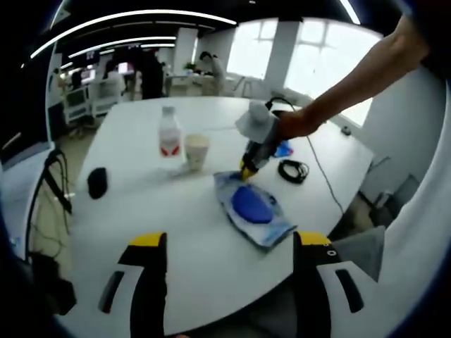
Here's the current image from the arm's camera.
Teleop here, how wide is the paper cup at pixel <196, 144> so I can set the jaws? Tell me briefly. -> 2.1 inches or so.
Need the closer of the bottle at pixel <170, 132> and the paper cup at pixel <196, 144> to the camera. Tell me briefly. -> the bottle
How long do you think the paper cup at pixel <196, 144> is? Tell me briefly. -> About 3.6 inches, I think.
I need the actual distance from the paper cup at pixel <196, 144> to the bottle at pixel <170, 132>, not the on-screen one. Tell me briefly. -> Roughly 3.0 inches.
